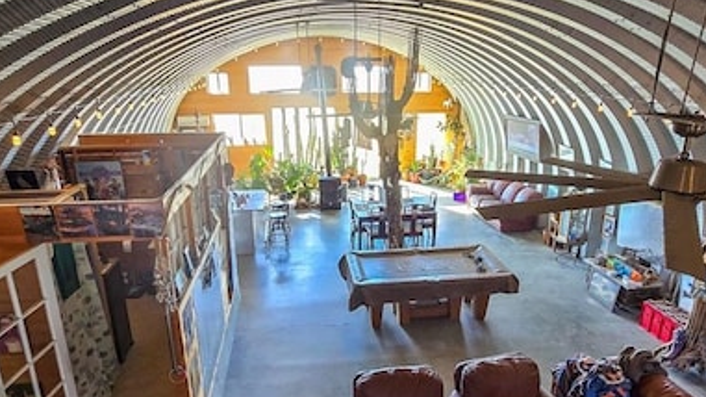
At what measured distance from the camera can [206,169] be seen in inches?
252

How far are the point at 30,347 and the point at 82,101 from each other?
164 inches

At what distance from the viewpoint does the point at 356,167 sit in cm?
1824

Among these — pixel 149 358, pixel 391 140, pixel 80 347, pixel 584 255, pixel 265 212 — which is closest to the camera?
pixel 80 347

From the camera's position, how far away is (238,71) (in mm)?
17703

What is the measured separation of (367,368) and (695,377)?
413 cm

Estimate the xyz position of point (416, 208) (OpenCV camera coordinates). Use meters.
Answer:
(1.33, 0.23, 10.58)

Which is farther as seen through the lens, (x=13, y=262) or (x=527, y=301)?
(x=527, y=301)

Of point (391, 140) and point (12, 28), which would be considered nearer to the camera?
point (12, 28)

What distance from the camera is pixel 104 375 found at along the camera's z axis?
5589mm

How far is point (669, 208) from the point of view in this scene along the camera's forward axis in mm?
2138

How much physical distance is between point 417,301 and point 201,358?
319cm

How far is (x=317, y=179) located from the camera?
15297 mm

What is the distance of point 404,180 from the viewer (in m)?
18.0

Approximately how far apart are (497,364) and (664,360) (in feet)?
10.3

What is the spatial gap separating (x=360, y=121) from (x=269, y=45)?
11.2 m

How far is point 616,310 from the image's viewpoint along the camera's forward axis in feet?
26.0

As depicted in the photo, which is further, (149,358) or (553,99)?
(553,99)

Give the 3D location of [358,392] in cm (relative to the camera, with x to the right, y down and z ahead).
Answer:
(5, 172, 443)

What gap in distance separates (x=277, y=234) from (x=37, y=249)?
756 centimetres

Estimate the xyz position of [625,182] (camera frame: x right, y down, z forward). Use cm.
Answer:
(146, -8, 267)

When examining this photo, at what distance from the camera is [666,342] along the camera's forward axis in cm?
689

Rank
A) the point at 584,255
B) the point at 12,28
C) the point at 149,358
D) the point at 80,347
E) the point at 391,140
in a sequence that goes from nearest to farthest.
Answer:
the point at 12,28 < the point at 80,347 < the point at 149,358 < the point at 391,140 < the point at 584,255
